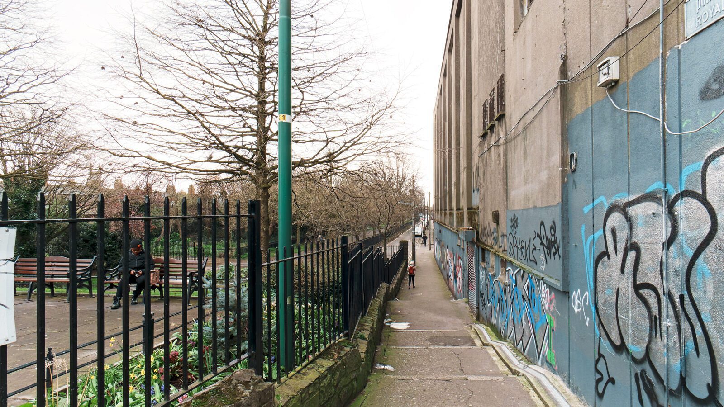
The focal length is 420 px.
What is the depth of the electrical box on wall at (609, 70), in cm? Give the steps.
Opposite edges: (608, 57), (608, 87)
True size ≈ 26.3 cm
Apparent size = 87 - 57 = 30 px
Distance from the camera = focal length · true size / apparent size = 420 · 26.3 / 30 = 368.2 cm
